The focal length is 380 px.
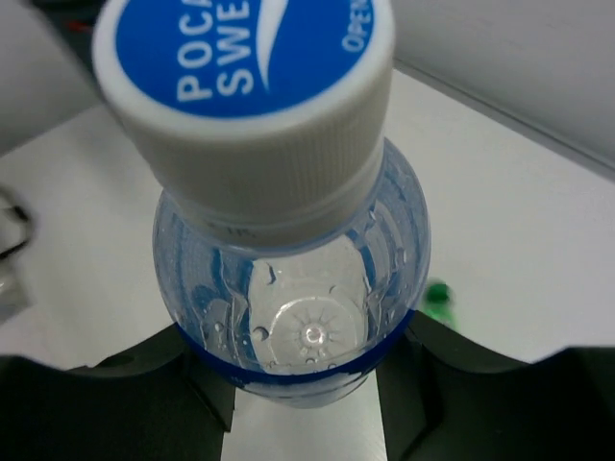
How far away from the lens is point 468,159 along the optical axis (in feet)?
1.835

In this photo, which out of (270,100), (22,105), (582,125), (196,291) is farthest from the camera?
(22,105)

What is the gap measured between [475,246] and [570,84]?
0.299m

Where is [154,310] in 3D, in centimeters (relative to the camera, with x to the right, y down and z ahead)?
(-20.5, 9.7, 48.2)

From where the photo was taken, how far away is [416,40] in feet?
2.367

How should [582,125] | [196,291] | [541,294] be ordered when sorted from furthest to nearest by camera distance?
[582,125], [541,294], [196,291]

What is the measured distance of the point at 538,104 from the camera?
0.603 m

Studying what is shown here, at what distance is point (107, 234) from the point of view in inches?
22.04

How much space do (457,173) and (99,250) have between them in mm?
532

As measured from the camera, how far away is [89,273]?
0.525 metres

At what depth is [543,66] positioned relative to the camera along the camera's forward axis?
1.851 feet

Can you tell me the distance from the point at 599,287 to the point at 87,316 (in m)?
0.628

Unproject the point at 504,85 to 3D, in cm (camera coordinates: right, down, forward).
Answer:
(32.1, -25.2, 63.1)

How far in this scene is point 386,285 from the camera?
0.092m

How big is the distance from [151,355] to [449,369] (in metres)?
0.059

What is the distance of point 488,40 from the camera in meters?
0.608

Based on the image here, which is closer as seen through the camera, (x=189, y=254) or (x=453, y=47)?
(x=189, y=254)

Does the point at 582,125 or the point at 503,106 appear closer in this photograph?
the point at 582,125

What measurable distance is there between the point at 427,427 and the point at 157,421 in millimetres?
51

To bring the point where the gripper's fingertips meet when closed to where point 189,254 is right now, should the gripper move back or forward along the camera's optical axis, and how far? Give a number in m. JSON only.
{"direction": "back", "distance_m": 0.062}

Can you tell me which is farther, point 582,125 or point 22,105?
point 22,105

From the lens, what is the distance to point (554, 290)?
1.429ft

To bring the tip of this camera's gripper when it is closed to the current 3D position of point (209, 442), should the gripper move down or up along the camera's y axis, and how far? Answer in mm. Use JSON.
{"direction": "down", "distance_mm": 30}

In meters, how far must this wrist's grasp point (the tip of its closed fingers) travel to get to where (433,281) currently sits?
0.344

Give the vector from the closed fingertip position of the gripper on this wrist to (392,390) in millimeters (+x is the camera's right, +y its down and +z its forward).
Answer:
(25, 22, -42)

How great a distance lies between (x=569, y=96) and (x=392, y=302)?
24.91 inches

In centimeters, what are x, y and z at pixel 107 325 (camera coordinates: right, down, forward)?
(-26.5, 11.5, 47.9)
